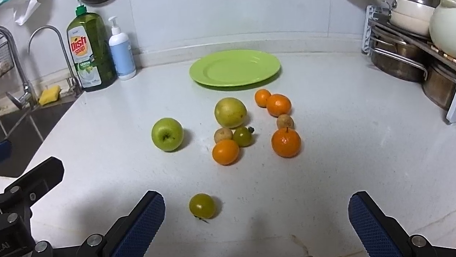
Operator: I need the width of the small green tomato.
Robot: About 3.3 centimetres, judging by the image.
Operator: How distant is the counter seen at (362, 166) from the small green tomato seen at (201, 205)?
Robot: Best guess: 22.2 centimetres.
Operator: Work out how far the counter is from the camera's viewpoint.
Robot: Roughly 29.1 centimetres.
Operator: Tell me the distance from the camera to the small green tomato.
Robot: 22.7 centimetres, roughly.
